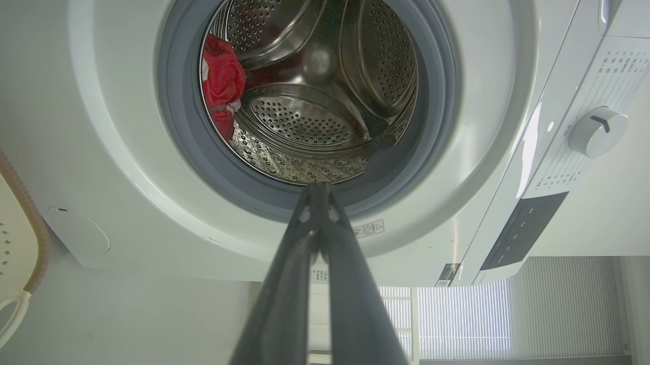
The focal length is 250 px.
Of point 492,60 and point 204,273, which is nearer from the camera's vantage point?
point 492,60

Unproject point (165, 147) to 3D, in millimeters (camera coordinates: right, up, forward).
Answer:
(-210, 39, 329)

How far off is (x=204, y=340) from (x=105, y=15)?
1146 millimetres

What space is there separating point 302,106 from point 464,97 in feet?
1.562

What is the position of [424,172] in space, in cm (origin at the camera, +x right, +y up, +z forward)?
(13.3, 0.5, 32.9)

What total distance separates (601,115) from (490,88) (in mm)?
128

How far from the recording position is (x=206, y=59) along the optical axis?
1.230 feet

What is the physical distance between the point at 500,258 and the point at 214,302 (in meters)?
1.094

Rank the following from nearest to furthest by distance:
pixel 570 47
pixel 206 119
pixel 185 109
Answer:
pixel 570 47 < pixel 185 109 < pixel 206 119

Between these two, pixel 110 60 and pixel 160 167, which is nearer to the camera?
pixel 110 60

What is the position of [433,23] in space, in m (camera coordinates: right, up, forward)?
(0.108, 0.150, 0.240)

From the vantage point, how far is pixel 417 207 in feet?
1.183

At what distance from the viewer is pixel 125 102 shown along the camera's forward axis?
0.967ft

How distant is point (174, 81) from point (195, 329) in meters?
0.991

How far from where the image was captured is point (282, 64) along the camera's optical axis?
0.626 metres

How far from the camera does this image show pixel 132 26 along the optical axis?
25.0cm

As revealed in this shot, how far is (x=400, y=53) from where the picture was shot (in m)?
0.569

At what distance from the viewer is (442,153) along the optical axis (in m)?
0.313

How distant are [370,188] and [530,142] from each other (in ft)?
0.659

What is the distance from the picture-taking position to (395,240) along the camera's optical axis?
0.389 m

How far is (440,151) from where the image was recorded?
0.313 meters

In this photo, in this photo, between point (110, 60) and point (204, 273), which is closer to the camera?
point (110, 60)

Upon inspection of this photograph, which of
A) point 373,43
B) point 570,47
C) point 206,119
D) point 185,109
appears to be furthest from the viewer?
point 373,43
